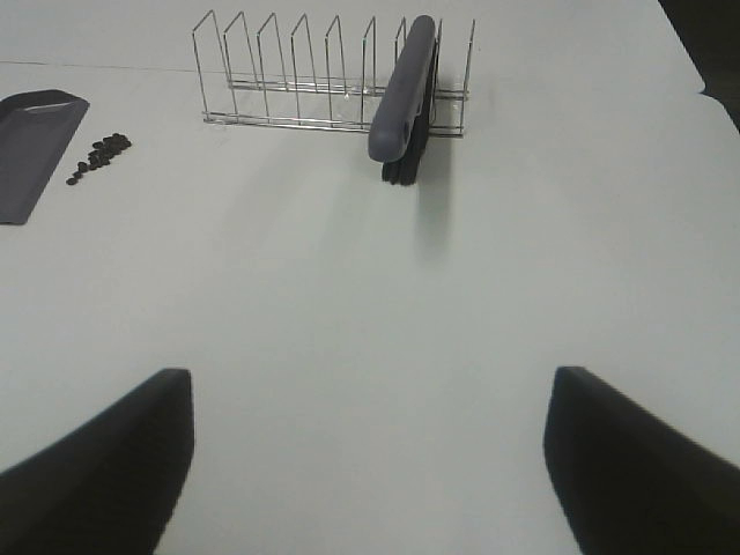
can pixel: Can't see any can.
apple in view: No.
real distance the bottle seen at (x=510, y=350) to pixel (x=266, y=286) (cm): Bottle not found.
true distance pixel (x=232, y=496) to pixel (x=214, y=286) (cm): 18.0
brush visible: Yes.
